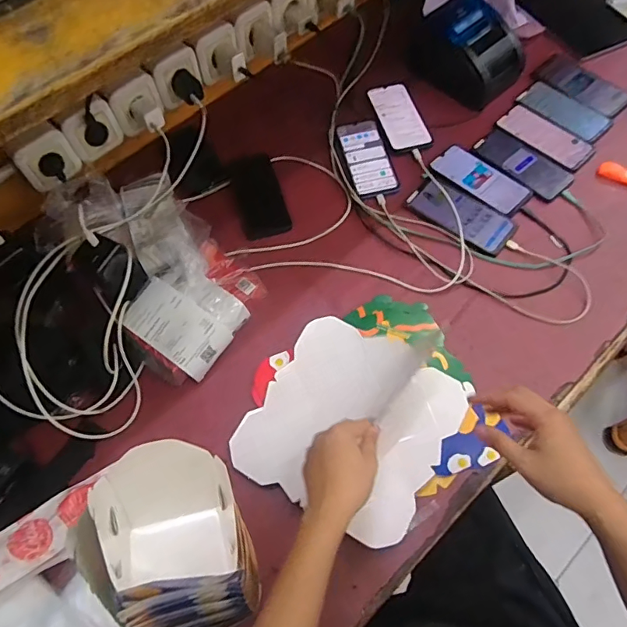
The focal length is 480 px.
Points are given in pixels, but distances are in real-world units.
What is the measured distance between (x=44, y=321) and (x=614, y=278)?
33.35 inches

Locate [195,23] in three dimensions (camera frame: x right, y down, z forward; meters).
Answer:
(-0.089, -0.216, 0.370)

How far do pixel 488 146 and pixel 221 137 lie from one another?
478mm

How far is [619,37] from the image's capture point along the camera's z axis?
41.67 inches

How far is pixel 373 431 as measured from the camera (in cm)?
48.0

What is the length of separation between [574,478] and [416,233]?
464 mm

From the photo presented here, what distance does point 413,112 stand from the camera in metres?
0.902

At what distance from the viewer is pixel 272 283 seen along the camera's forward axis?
0.717 m

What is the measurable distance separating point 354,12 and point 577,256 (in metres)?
0.579

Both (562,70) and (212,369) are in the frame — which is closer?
(212,369)

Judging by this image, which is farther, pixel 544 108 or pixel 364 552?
pixel 544 108

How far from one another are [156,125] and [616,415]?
5.136 feet

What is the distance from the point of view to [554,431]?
0.399 meters

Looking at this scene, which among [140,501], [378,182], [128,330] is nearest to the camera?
[140,501]

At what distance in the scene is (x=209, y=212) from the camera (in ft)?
2.553

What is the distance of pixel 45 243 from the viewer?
2.343 feet

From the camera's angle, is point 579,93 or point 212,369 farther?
point 579,93

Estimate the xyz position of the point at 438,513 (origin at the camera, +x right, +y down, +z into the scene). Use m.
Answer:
(0.155, 0.249, 0.576)

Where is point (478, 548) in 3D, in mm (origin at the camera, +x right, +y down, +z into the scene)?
(207, 295, 580)

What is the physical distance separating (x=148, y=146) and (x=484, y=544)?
0.858 meters

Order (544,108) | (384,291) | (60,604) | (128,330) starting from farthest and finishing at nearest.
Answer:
(544,108) → (384,291) → (128,330) → (60,604)

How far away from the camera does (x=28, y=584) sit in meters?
0.512

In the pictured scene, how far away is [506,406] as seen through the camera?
43.6 centimetres
